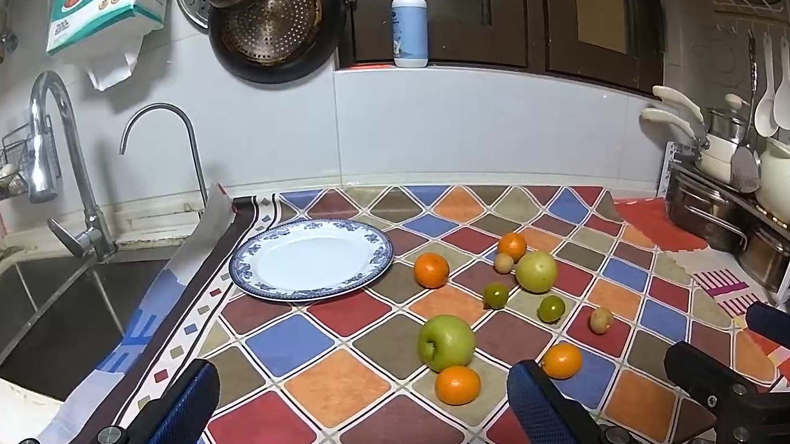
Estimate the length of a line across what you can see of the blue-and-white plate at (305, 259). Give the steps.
True span ≈ 21.7 cm
Edges: (229, 274), (391, 245)
Span in the image = √((391 - 229)² + (274 - 245)²) = 165 px
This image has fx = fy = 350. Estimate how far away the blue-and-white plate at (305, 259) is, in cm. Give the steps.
Depth = focal length × true span / span in the image = 350 × 21.7 / 165 = 46.0 cm
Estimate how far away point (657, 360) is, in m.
0.254
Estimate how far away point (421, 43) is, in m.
0.495
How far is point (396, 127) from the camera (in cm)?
56.2
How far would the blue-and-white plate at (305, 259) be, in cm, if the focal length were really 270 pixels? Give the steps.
Depth = focal length × true span / span in the image = 270 × 21.7 / 165 = 35.5 cm
